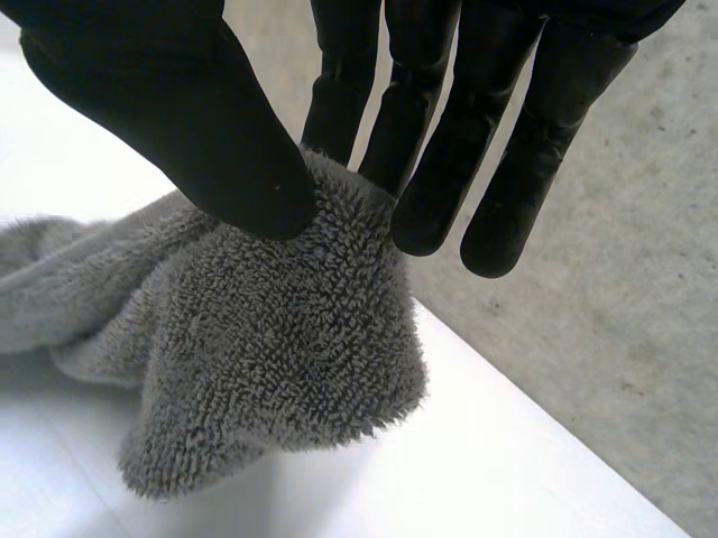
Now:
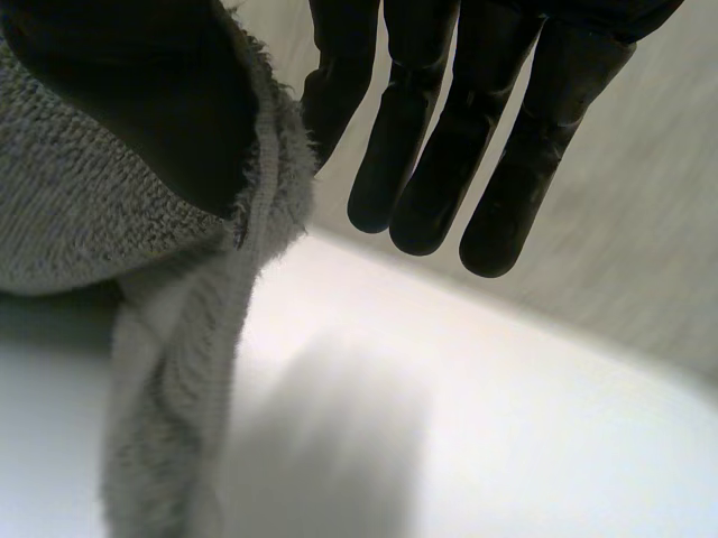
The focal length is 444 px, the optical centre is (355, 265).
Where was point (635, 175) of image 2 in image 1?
[704, 364]
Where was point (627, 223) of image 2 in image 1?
[682, 402]
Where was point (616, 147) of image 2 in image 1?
[694, 333]
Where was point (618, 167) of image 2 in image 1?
[690, 351]
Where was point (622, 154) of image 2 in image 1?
[697, 340]
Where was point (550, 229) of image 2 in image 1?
[605, 377]
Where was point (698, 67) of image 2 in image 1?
out of view
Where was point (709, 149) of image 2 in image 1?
out of view
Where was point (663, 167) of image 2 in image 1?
out of view
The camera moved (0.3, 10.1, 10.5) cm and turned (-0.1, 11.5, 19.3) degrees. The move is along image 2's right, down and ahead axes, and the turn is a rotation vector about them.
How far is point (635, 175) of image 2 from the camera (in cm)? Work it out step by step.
Same point in image 1: (704, 364)
Lens distortion: small
Corrected for the turn = (704, 364) rotated by (0.1, -11.5, -19.3) degrees = (590, 259)
Parallax in y = 259 − 175 = 84 px
Pixels from centre = 259 − 265 = -6 px
Depth = (focal length × move down − pixels from centre × move ahead) / parallax = (444 × 10.1 − (-6) × 10.5) / 84 = (4484.4 − (-63)) / 84 = 4547.4 / 84 = 54.1 cm
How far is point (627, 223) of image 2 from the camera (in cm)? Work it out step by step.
Same point in image 1: (682, 402)
Lens distortion: small
Corrected for the turn = (682, 402) rotated by (0.1, -11.5, -19.3) degrees = (584, 297)
Parallax in y = 297 − 223 = 74 px
Pixels from centre = 297 − 265 = 32 px
Depth = (focal length × move down − pixels from centre × move ahead) / parallax = (444 × 10.1 − 32 × 10.5) / 74 = (4484.4 − 336) / 74 = 4148.4 / 74 = 56.1 cm
